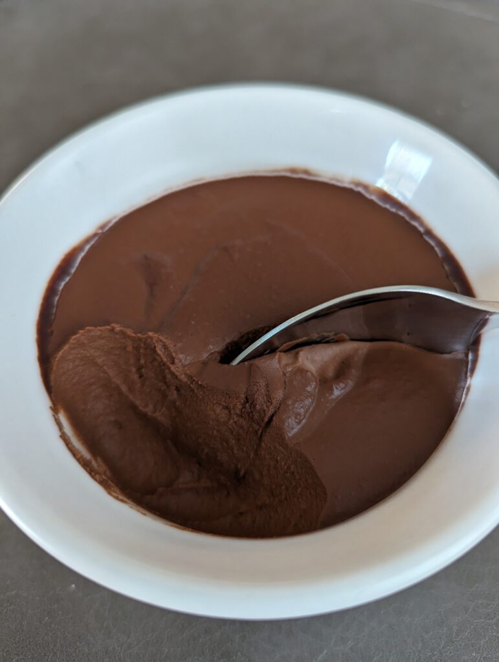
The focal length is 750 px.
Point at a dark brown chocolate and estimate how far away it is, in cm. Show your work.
Location: (260, 406)
Edges: (38, 340), (466, 370)
Size in the image = √((466 - 38)² + (370 - 340)²) = 429 px
Actual size ≈ 10.3 cm
Depth = focal length × actual size / size in the image = 750 × 10.3 / 429 = 18.0 cm
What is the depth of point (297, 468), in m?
0.169
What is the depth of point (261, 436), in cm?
17.4
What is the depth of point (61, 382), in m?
0.182
